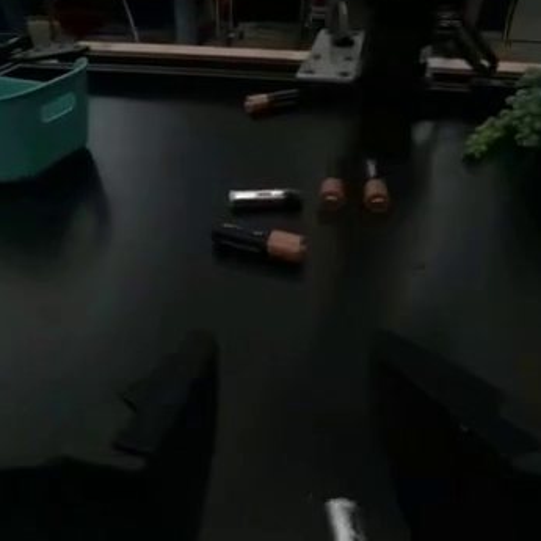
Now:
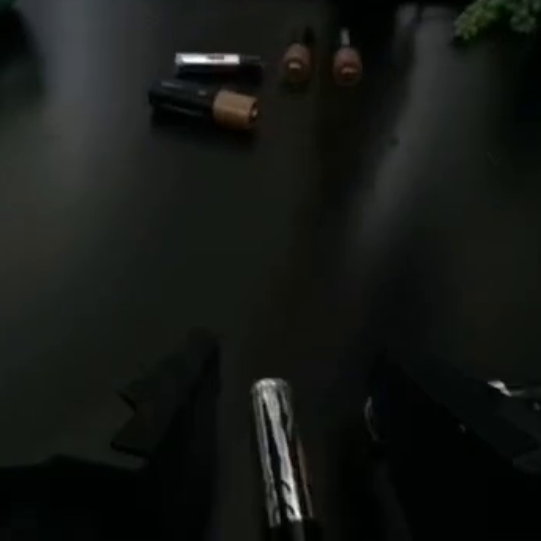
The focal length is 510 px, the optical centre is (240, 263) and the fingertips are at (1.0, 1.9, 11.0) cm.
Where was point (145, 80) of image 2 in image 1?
[204, 215]
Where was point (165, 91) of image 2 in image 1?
[226, 231]
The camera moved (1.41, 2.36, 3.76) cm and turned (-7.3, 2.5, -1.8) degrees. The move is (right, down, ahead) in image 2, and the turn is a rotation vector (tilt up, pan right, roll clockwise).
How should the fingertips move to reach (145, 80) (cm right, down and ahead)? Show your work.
In image 1: (204, 215)
Lens distortion: small
Without the rotation = (204, 215) rotated by (7.3, -2.5, 1.8) degrees = (183, 146)
Shift in y = 146 - 80 = 66 px
Pixels from centre = 146 - 263 = -117 px
Depth = (focal length × move down - pixels from centre × move ahead) / shift = (510 × 2.36 - (-117) × 3.76) / 66 = (1203.6 - (-439.92)) / 66 = 1643.52 / 66 = 24.9 cm
Right of the camera = (x - centre x) × depth / focal length = (145 - 240) × 24.9 / 510 = -4.6 cm
Down from the camera = (y - centre y) × depth / focal length = (80 - 263) × 24.9 / 510 = -8.9 cm
From the fingertips = (right, down, depth) - fingertips = (-4.6, -8.9, 24.9) - (1.0, 1.9, 11.0) = (-5.6, -10.8, 13.9) cm
Between the fingers? no
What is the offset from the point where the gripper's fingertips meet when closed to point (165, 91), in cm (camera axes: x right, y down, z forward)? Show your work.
In image 1: (226, 231)
Lens distortion: small
Without the rotation = (226, 231) rotated by (7.3, -2.5, 1.8) degrees = (205, 164)
Shift in y = 164 - 91 = 73 px
Pixels from centre = 164 - 263 = -99 px
Depth = (focal length × move down - pixels from centre × move ahead) / shift = (510 × 2.36 - (-99) × 3.76) / 73 = (1203.6 - (-372.24)) / 73 = 1575.84 / 73 = 21.6 cm
Right of the camera = (x - centre x) × depth / focal length = (165 - 240) × 21.6 / 510 = -3.2 cm
Down from the camera = (y - centre y) × depth / focal length = (91 - 263) × 21.6 / 510 = -7.3 cm
From the fingertips = (right, down, depth) - fingertips = (-3.2, -7.3, 21.6) - (1.0, 1.9, 11.0) = (-4.2, -9.2, 10.6) cm
Between the fingers? no
